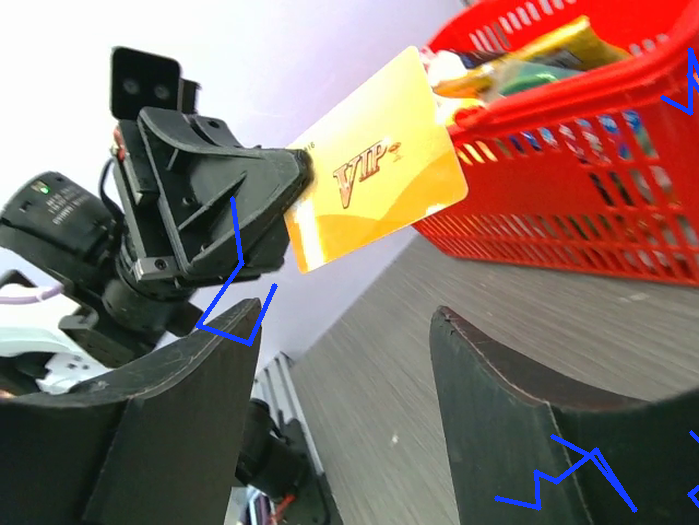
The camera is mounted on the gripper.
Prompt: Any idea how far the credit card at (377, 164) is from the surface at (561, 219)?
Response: 11.8 in

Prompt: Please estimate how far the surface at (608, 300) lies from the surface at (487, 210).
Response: 5.8 in

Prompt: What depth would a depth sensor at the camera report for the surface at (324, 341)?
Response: 29.8 in

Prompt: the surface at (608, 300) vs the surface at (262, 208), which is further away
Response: the surface at (608, 300)

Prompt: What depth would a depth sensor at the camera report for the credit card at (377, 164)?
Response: 5.9 in

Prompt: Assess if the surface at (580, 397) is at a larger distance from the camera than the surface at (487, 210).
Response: no

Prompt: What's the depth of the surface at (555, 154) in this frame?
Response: 12.5 in

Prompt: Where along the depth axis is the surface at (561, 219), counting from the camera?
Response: 15.2 in

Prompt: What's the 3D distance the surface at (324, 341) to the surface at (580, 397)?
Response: 27.6 in

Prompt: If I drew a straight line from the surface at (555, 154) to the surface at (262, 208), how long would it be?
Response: 9.5 in

